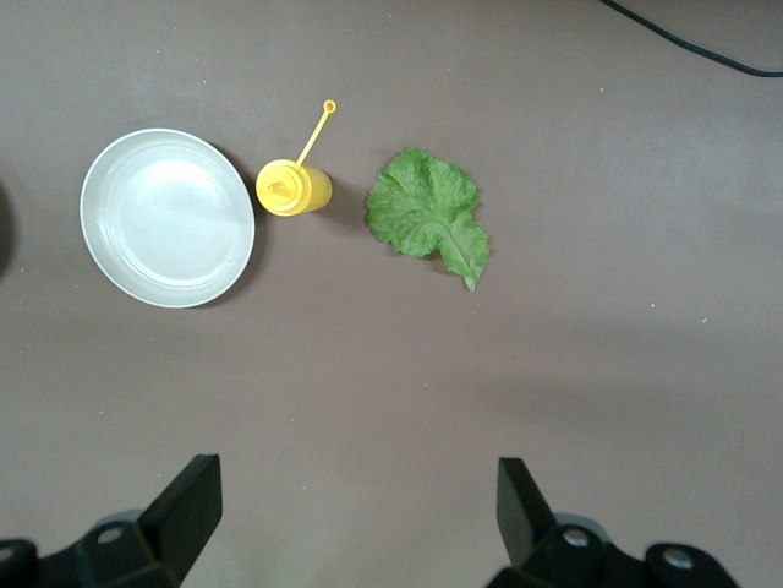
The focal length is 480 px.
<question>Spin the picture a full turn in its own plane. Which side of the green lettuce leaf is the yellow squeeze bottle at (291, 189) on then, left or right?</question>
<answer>Left.</answer>
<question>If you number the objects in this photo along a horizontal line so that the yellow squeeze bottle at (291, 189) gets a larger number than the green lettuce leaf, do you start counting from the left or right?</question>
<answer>Right.</answer>
